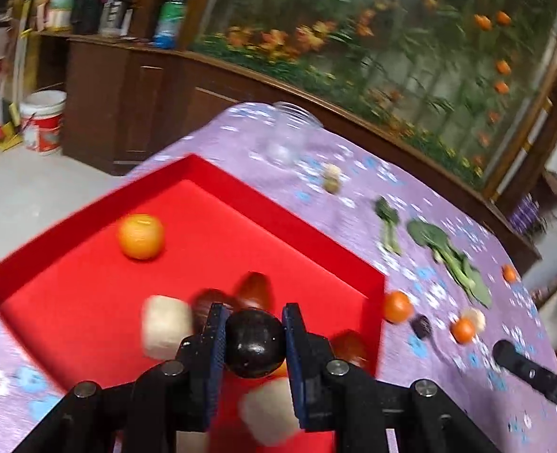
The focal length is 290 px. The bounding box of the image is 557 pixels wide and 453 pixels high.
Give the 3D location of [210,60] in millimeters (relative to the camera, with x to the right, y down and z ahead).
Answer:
(-303, -787, 1186)

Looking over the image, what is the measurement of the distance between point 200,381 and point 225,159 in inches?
13.62

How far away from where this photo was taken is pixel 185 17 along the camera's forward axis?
1.071m

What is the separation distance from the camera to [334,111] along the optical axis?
1243 millimetres

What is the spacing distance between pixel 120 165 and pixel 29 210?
0.569 meters

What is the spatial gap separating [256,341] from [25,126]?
1920 millimetres

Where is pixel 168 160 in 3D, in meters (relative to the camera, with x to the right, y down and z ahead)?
(-0.133, -0.082, 0.332)

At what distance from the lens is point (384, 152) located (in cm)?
132.5

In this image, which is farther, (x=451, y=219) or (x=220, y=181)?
(x=451, y=219)

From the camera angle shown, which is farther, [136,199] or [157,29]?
[157,29]

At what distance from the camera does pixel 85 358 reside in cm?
12.7

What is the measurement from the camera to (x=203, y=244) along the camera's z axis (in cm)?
24.1

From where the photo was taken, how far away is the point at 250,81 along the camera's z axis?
1.228 metres

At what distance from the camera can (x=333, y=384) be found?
0.234ft

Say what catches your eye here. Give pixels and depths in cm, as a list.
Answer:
- dark round fruit (256, 345): 10.2 cm
- red tray (180, 167): 27.1 cm

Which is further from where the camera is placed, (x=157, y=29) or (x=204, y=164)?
(x=157, y=29)

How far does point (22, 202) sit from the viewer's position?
101.3 cm

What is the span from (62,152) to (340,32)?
5.485 feet
